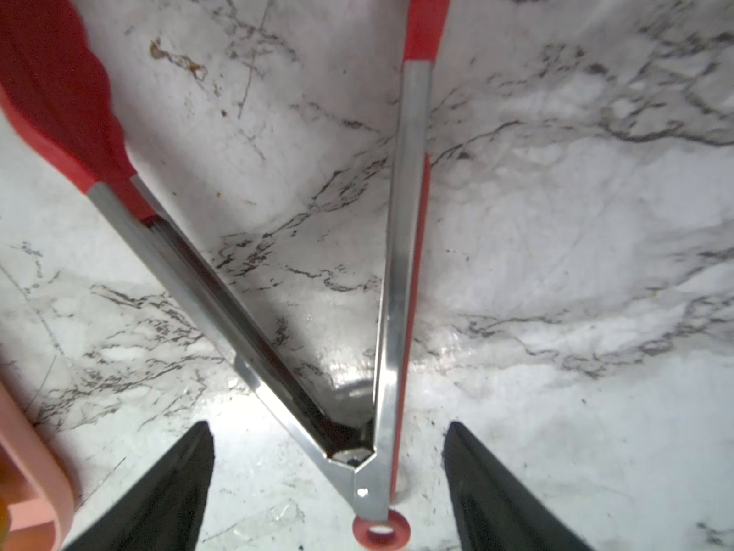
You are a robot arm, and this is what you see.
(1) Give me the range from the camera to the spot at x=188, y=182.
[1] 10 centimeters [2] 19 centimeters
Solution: 1
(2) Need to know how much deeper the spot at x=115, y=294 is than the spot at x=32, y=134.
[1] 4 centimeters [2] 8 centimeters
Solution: 1
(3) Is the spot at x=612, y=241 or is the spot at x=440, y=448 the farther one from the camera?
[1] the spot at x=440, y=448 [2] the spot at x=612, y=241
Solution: 1
